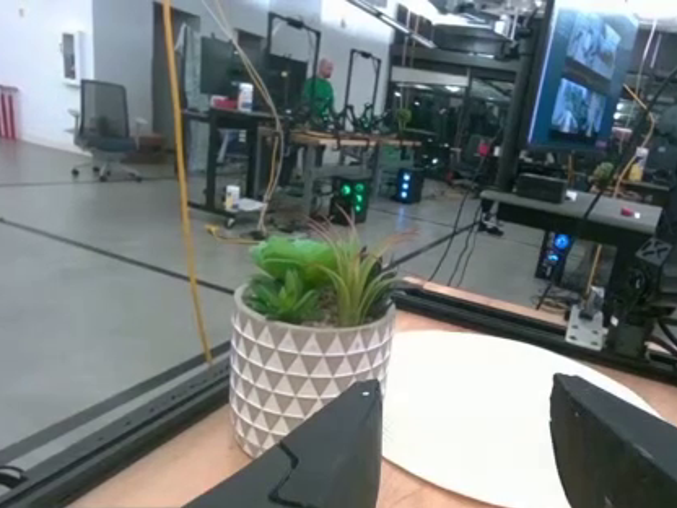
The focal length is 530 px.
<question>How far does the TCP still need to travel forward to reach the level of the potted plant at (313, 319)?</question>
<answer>approx. 283 millimeters</answer>
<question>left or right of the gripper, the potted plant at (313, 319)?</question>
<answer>left</answer>
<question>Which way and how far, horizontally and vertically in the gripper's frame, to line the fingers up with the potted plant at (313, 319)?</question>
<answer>left by 88 millimeters, down by 99 millimeters</answer>
